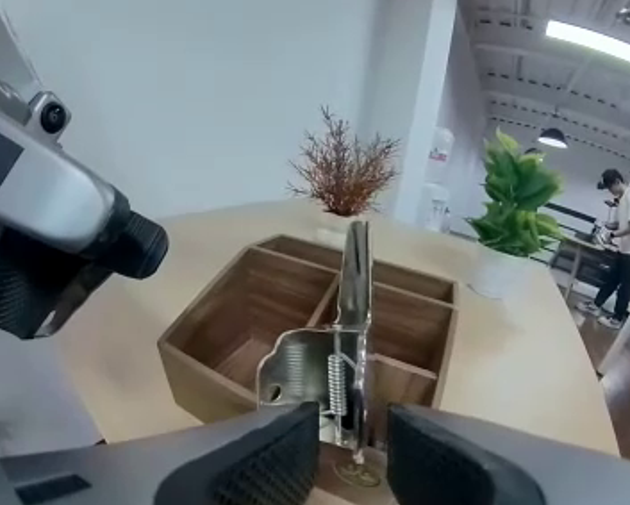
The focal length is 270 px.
- Under 50 inches from the camera, the surface at <193, 45>?
= Yes.
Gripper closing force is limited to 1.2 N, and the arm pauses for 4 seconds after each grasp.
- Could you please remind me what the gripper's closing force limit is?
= The gripper's closing force is limited to 1.2 N.
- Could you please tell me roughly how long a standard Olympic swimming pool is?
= About 50 metres.
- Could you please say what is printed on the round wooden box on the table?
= The wooden box on the table is actually angular with straight sides rather than round, and I can't see any print on it.
- Given the surface at <395, 24> and the green plant at <514, 209>, return the one closer to the camera.
= green plant at <514, 209>
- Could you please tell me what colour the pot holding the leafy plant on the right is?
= It is white.
- what depth is the surface at <386, 91> at
Answer in inches. Number only.
= 53.4
- Say whether the box at <256, 313> is located less than 20 inches from the camera that shot this.
= Yes.
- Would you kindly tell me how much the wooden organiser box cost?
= Sorry, the photo can't tell me that.
